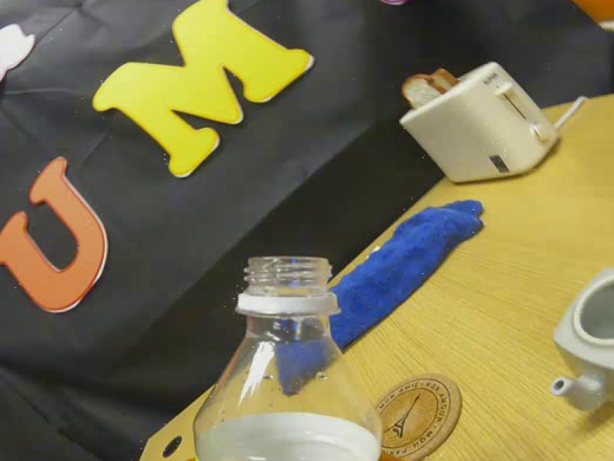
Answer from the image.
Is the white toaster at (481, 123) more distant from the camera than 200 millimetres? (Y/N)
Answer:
Y
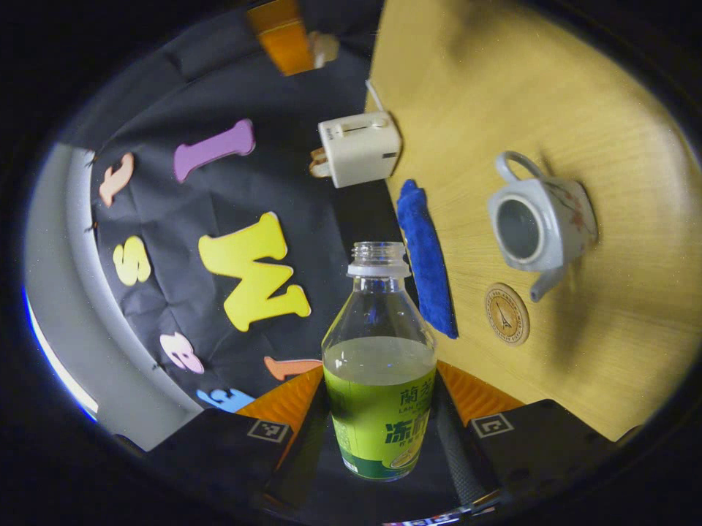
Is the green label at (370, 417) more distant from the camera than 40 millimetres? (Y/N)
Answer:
Y
